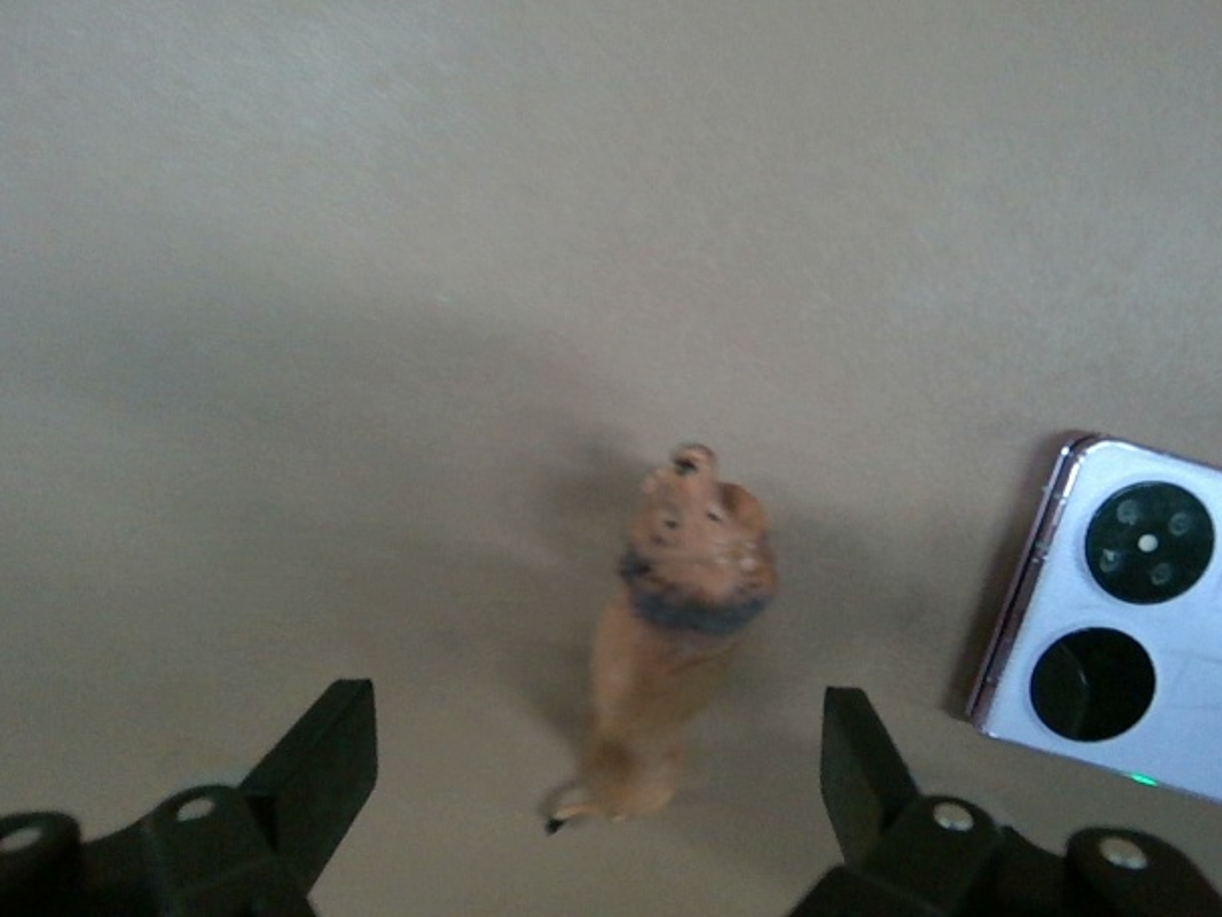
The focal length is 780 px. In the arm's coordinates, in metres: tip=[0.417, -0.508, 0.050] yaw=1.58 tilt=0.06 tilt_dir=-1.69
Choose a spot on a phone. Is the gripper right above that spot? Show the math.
Phone: at (1136, 654)
Spot straight below the gripper: (607, 711)
Gap right in the picture ≈ 0.134 m
Gap up in the picture ≈ 0.003 m
Picture right, in the arm's axes = (cos(yaw), sin(yaw)) = (cos(1.58), sin(1.58)) = (-0.009, 1.000)
Picture up, in the arm's axes = (-sin(yaw), cos(yaw)) = (-1.000, -0.009)
Move = gap right * picture right + gap up * picture up = 0.134 * (-0.009, 1.000) + 0.003 * (-1.000, -0.009) = (-0.004, 0.134) m
Target = tip + move = (0.417, -0.508) + (-0.004, 0.134) = (0.413, -0.374) m
Distance to move = sqrt((-0.004)^2 + 0.134^2) = 0.134 m
Lined up (within 0.02 m)? 0.134 >= 0.02, so no
